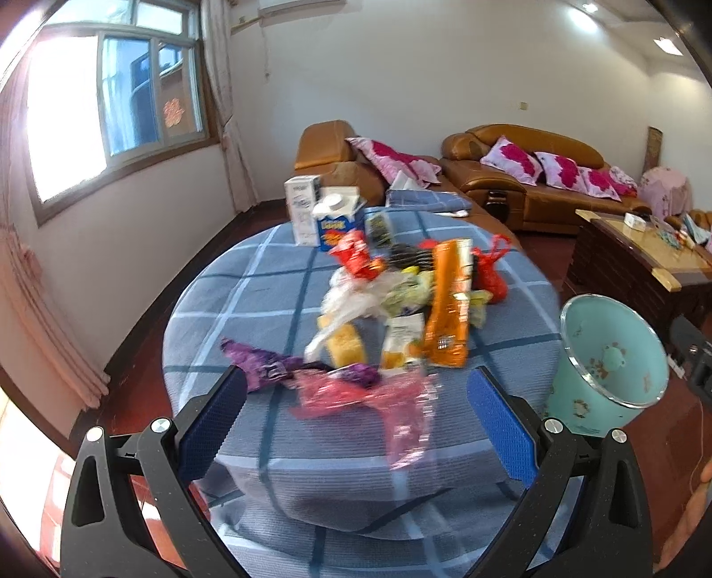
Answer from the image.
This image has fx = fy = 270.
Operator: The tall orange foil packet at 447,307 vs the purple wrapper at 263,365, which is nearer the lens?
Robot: the purple wrapper
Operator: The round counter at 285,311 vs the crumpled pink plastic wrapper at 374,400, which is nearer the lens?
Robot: the crumpled pink plastic wrapper
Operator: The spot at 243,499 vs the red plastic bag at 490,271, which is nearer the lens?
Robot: the spot at 243,499
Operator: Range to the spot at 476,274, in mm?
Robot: 324 mm
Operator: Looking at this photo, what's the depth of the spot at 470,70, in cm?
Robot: 185.7 cm
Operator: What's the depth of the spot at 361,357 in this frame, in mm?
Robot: 265 mm
